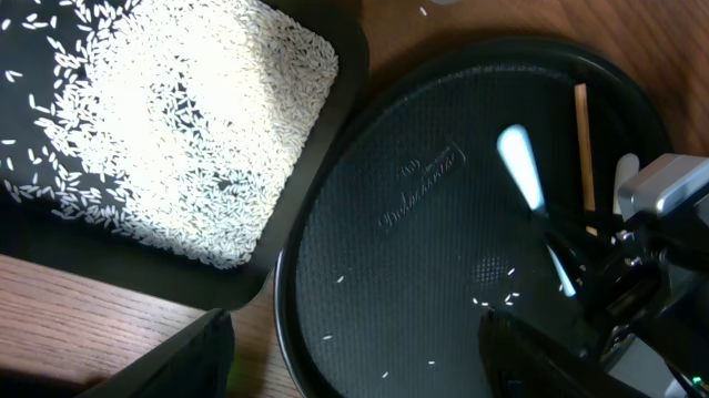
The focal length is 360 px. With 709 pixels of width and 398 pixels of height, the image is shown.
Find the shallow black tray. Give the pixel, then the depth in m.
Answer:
[322,143], 0.240 m

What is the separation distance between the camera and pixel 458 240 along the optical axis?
289mm

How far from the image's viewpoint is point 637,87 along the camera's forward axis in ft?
0.929

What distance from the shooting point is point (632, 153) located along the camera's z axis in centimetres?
30.7

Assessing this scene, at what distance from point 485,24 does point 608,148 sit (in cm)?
15.2

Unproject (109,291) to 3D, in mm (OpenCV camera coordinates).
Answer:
(-163, 61, 239)

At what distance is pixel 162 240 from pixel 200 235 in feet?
0.075

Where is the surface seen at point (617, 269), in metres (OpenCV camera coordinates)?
(0.161, 0.043, 0.216)

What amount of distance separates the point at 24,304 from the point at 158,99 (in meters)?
0.158

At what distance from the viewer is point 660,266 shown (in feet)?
0.631

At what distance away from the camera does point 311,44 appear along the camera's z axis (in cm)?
22.4

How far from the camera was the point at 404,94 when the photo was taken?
24.5cm

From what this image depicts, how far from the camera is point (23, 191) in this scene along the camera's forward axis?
8.09 inches

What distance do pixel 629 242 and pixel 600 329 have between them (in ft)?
0.192

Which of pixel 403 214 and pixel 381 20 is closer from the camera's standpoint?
pixel 381 20

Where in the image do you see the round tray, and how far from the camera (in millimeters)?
(332,221), 256 millimeters

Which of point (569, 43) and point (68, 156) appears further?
point (569, 43)

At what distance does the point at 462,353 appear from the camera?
0.321m

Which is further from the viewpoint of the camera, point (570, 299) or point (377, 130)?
point (570, 299)
